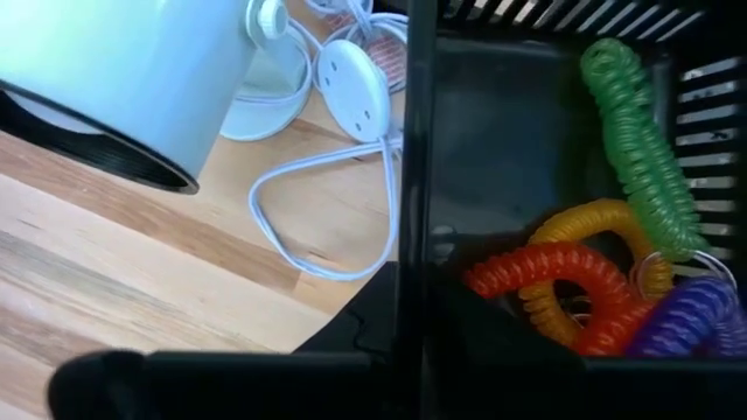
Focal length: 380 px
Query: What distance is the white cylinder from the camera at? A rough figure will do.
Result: 5 in
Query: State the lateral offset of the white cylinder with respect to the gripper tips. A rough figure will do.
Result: 4 in to the left
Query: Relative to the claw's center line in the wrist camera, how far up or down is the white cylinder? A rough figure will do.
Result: 2 in up
